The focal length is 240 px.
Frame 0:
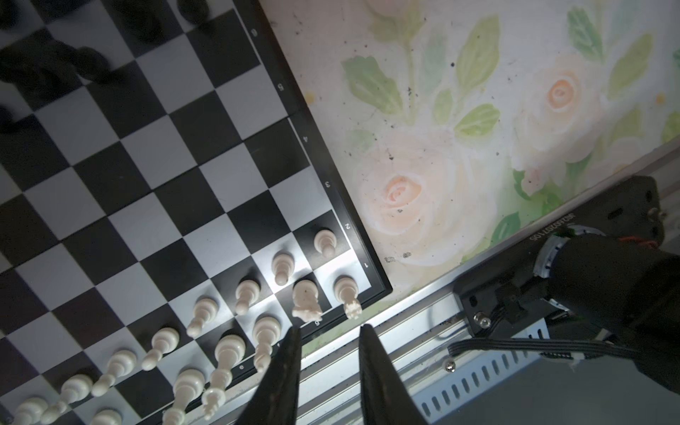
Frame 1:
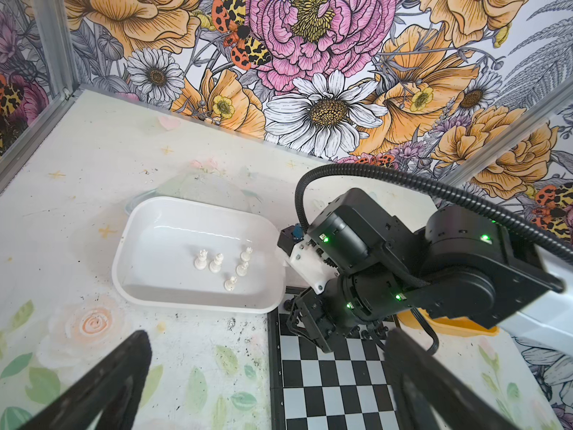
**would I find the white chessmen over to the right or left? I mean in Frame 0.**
left

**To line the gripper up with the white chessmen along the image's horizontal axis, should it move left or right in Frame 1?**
left

